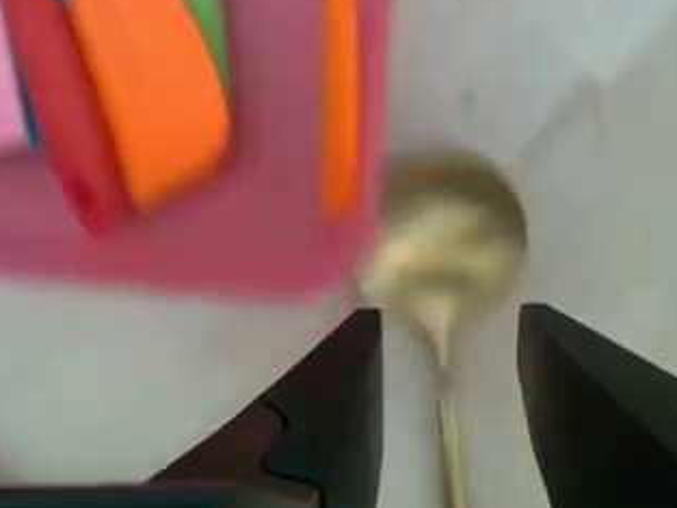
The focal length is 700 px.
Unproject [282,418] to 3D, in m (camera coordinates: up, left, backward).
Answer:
(-0.016, 0.005, -0.071)

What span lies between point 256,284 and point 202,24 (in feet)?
0.240

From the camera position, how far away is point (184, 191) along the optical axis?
0.665 feet

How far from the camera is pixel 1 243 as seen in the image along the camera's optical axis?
0.205m

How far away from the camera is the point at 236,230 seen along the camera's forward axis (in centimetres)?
20.3

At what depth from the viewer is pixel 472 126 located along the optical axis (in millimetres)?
201

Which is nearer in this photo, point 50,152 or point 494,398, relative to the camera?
point 50,152

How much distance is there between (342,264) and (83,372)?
0.264 ft

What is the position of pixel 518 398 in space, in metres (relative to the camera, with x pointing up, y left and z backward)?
(-0.042, -0.053, -0.205)

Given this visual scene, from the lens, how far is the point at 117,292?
20.6cm

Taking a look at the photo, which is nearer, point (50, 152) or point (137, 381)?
point (50, 152)

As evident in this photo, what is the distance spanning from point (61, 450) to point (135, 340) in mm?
38

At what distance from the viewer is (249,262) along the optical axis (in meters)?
0.204

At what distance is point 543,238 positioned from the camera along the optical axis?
0.665 feet

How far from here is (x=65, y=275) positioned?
20.6 centimetres

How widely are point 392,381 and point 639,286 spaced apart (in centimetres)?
7.8

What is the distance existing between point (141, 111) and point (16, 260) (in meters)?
0.061

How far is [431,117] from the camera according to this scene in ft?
0.660

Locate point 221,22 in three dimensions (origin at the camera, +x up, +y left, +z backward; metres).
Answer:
(0.065, 0.032, -0.194)

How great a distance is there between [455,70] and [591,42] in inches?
1.64

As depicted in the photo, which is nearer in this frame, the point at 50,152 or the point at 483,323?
the point at 50,152
